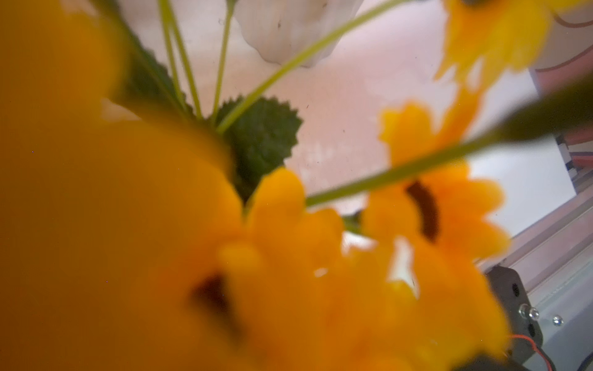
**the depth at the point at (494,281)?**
Around 0.183 m.

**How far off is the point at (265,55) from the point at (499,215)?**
Around 0.256 m.

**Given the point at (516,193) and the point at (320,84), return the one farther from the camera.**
The point at (516,193).

